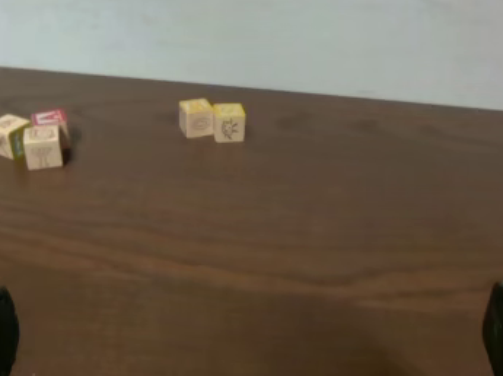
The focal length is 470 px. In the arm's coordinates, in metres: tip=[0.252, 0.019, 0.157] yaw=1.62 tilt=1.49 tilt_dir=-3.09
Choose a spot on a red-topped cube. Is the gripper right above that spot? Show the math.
Red-topped cube: pixel (53, 117)
Spot straight below the gripper: below the image
Error right in the image ≈ -0.179 m
Error up in the image ≈ 0.341 m
Image right, in the arm's axes = (cos(yaw), sin(yaw)) = (cos(1.62), sin(1.62)) = (-0.049, 0.999)
Image up, in the arm's axes = (-sin(yaw), cos(yaw)) = (-0.999, -0.049)
Move = error right × image right + error up × image up = -0.179 × (-0.049, 0.999) + 0.341 × (-0.999, -0.049) = (-0.332, -0.196) m
Target = tip + move = (0.252, 0.019) + (-0.332, -0.196) = (-0.080, -0.177) m
Distance to move = √((-0.332)² + (-0.196)²) = 0.386 m
Lined up (within 0.02 m)? 0.386 ≥ 0.02, so no
